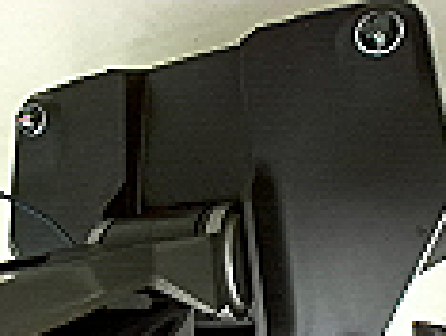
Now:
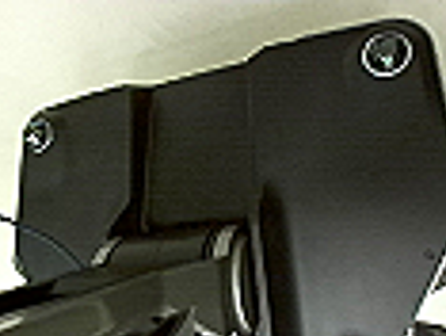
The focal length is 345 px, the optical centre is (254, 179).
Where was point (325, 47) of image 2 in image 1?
[317, 26]
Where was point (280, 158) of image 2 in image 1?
[272, 138]
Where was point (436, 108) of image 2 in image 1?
[428, 87]
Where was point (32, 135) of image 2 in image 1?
[24, 120]
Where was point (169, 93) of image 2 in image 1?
[161, 77]
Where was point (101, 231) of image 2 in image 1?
[95, 211]
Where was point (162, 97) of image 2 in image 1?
[154, 81]
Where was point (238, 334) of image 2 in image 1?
[230, 308]
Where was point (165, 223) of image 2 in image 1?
[159, 205]
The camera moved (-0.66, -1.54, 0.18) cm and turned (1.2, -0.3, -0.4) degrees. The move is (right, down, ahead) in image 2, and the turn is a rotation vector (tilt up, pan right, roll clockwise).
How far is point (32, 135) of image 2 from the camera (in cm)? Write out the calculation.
In image 1: (24, 120)
Lens distortion: small
Corrected for the turn = (24, 120) rotated by (-1.2, 0.3, 0.4) degrees = (28, 126)
Parallax in y = 126 - 135 = -9 px, too small to triangulate
Depth ≈ 56.2 cm
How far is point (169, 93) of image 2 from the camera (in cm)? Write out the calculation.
In image 1: (161, 77)
Lens distortion: small
Corrected for the turn = (161, 77) rotated by (-1.2, 0.3, 0.4) degrees = (164, 84)
Parallax in y = 84 - 93 = -9 px, too small to triangulate
Depth ≈ 56.5 cm
